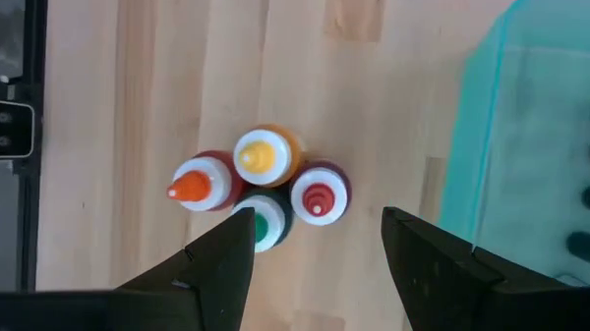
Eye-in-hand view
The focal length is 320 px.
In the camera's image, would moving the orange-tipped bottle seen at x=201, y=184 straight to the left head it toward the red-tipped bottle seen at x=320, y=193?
No.
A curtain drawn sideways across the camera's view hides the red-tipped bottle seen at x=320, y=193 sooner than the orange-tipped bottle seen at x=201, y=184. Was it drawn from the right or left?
Right.
